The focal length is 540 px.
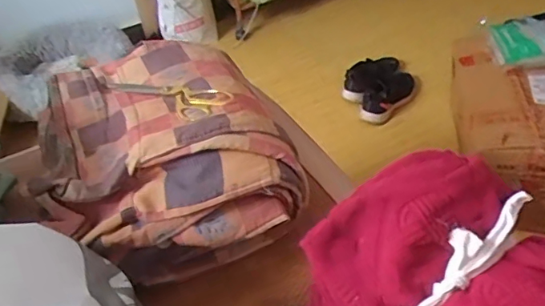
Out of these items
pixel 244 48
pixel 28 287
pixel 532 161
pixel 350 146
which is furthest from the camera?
pixel 244 48

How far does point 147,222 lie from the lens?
629 mm

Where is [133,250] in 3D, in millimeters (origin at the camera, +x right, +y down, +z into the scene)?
(-162, 113, 632)

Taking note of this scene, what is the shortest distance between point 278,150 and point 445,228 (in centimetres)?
30.0

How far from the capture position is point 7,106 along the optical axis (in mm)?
1925

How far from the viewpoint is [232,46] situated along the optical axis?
2138 mm

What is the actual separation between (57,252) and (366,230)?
0.927 feet

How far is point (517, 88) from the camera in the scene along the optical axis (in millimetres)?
1310

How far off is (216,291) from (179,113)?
24.6 cm

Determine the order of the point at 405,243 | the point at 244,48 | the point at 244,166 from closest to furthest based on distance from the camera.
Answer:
the point at 405,243 → the point at 244,166 → the point at 244,48

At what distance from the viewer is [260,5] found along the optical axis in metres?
2.138

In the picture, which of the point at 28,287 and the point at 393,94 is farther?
the point at 393,94

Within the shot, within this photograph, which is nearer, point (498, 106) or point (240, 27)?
point (498, 106)

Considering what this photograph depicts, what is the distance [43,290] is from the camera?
492 millimetres

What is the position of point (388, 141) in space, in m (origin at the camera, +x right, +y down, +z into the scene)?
(0.346, -0.035, 1.623)

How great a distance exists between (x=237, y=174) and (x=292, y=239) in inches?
5.52

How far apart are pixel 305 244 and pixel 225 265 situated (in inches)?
11.36

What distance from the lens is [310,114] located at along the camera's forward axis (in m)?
1.686

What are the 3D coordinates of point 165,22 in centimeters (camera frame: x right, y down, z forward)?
(-41.7, -51.1, 212.1)

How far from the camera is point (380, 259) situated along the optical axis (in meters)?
0.418

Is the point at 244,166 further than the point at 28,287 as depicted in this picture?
Yes

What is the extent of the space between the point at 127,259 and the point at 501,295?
41.6cm

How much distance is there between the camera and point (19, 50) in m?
2.055
